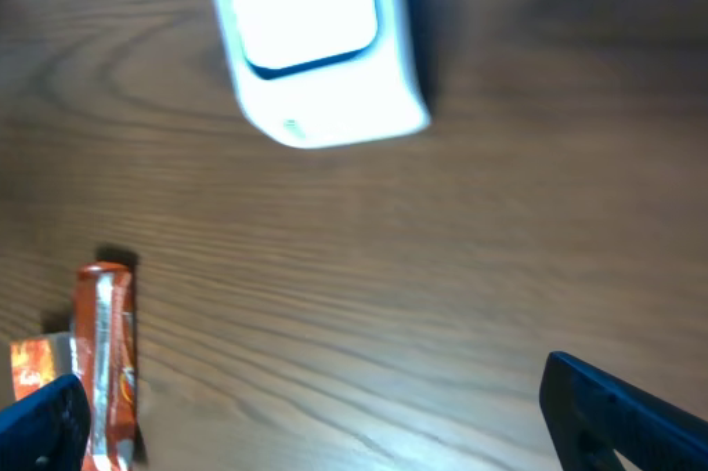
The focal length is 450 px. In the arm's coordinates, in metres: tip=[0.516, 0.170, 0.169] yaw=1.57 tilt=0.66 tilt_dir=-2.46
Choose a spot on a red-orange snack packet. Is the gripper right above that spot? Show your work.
Red-orange snack packet: pixel (104, 296)
Where the gripper would land: (440, 319)
Gap right in the picture ≈ -0.245 m
Gap up in the picture ≈ 0.006 m
Picture right, in the arm's axes = (cos(yaw), sin(yaw)) = (cos(1.57), sin(1.57)) = (0.001, 1.000)
Picture up, in the arm's axes = (-sin(yaw), cos(yaw)) = (-1.000, 0.001)
Move = gap right × picture right + gap up × picture up = -0.245 × (0.001, 1.000) + 0.006 × (-1.000, 0.001) = (-0.006, -0.245) m
New position = tip + move = (0.516, 0.170) + (-0.006, -0.245) = (0.510, -0.075) m
Distance to move = √((-0.006)² + (-0.245)²) = 0.245 m
Lined up (within 0.02 m)? 0.245 ≥ 0.02, so no
